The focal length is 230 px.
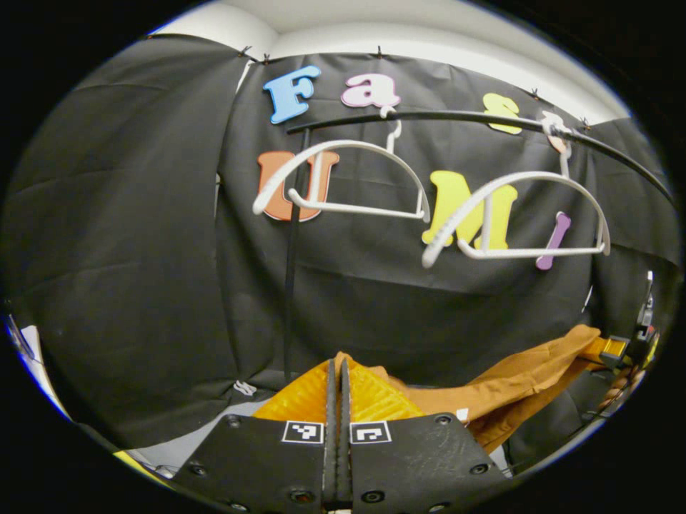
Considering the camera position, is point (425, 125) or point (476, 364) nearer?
point (425, 125)

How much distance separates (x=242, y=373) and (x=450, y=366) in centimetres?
95.8

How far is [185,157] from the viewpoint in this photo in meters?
0.552

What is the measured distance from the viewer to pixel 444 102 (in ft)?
1.901

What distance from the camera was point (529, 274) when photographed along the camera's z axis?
622 mm

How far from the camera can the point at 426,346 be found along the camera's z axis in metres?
0.787

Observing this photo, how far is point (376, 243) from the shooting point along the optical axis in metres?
0.729

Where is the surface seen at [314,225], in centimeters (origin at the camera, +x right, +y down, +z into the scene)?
(-9.3, -12.0, 74.4)

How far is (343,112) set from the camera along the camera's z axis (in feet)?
2.170

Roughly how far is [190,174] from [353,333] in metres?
0.878

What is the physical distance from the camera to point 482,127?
0.576m

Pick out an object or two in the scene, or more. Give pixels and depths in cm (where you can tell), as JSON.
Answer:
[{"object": "rail", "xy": [456, 116], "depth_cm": 19.3}, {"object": "brown garment", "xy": [513, 389]}]

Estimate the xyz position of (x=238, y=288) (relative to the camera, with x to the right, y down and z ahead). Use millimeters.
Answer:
(-415, 138, 831)

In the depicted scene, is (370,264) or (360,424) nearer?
(360,424)

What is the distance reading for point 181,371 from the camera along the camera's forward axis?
63.7 centimetres

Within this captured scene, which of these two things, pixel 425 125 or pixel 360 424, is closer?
pixel 360 424

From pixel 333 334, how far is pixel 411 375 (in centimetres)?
41.1

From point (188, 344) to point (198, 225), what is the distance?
0.516m
